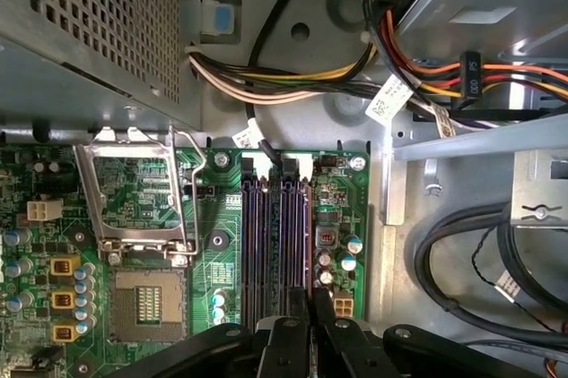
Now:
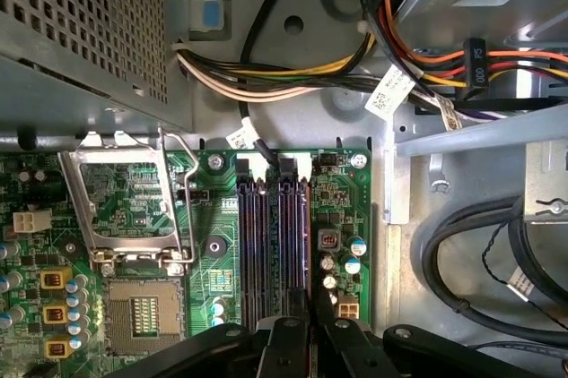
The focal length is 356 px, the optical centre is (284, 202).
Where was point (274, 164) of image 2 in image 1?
[277, 163]
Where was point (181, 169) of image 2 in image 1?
[188, 166]
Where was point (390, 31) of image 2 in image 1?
[391, 43]
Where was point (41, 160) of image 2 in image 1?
[55, 152]
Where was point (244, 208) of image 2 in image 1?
[247, 204]
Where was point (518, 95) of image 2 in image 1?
[510, 106]
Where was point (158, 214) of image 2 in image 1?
[165, 207]
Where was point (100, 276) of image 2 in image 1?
[107, 265]
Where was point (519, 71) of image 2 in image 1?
[512, 83]
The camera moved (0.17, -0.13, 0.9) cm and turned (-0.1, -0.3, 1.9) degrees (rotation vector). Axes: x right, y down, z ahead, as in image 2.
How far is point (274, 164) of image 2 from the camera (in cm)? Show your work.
Same point in image 1: (277, 163)
Lens distortion: small
With the camera's turn undone = (277, 163) rotated by (0.1, 0.3, -1.9) degrees = (278, 163)
Shift in x = 278 - 274 = 4 px, too small to triangulate
Depth ~ 16.7 cm
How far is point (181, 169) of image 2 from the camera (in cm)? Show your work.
Same point in image 1: (188, 166)
Lens distortion: small
With the camera's turn undone = (188, 166) rotated by (0.1, 0.3, -1.9) degrees = (189, 169)
Shift in x = 189 - 181 = 8 px, too small to triangulate
Depth ~ 17.3 cm
